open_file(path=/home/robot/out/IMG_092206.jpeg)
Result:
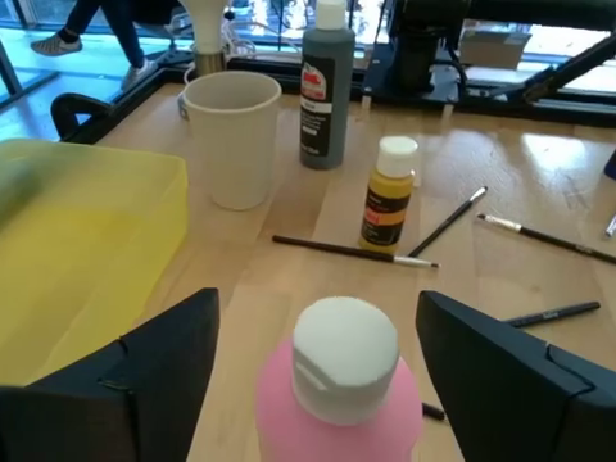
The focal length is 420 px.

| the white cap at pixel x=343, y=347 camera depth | 104 mm |
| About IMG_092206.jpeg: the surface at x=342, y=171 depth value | 458 mm |
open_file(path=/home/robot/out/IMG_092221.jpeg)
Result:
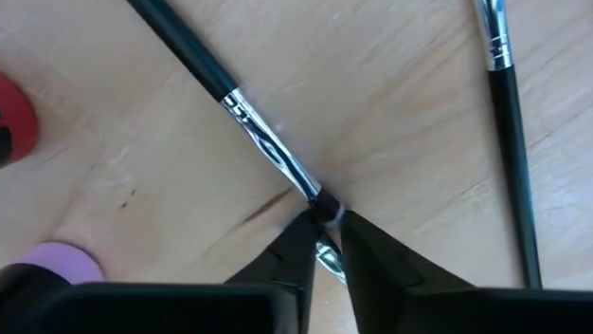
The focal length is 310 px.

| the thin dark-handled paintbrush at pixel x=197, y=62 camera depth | 83 mm |
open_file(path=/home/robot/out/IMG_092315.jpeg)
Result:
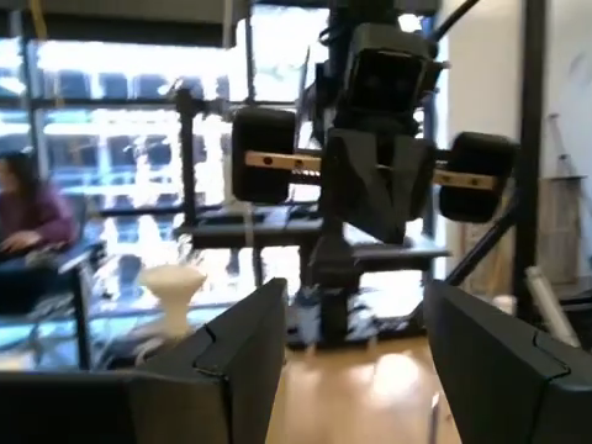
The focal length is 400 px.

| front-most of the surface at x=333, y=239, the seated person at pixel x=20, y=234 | the surface at x=333, y=239 |
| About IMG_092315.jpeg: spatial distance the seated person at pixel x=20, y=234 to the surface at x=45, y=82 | 1584 mm |
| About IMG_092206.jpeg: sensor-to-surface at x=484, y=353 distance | 79 mm |
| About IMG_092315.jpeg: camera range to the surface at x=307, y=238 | 1117 mm |
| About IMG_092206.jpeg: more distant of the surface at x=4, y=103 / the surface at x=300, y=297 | the surface at x=4, y=103 |
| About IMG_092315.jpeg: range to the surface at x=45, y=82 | 2997 mm |
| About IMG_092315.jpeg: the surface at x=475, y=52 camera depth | 3027 mm |
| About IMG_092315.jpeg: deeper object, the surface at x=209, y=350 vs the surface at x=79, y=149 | the surface at x=79, y=149 |
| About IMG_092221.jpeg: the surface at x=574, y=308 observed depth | 35 mm |
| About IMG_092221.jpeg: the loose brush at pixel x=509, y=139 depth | 86 mm |
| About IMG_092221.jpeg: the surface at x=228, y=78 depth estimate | 86 mm |
